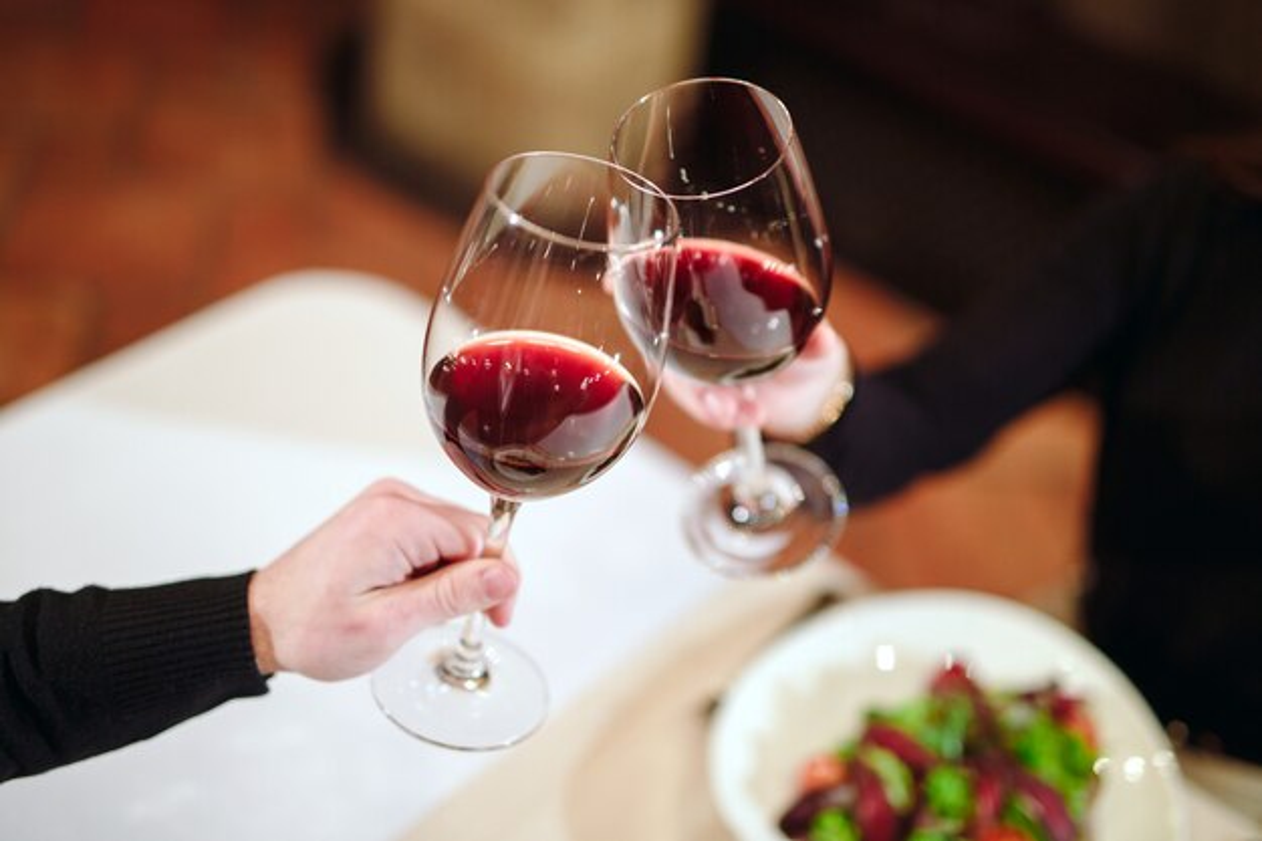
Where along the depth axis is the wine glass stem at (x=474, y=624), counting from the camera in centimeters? around 86.3 centimeters
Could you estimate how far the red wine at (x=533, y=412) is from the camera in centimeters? around 76.5 centimeters
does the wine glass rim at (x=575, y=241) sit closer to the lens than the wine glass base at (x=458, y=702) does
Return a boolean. true
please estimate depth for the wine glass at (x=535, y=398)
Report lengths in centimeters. around 76.4 centimeters
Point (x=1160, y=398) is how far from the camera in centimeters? around 121.5 centimeters
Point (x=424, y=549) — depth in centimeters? around 80.9 centimeters
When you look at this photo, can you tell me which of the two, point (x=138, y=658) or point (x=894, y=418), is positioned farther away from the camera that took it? point (x=894, y=418)
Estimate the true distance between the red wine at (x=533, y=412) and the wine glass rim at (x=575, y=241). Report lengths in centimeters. around 6.6 centimeters
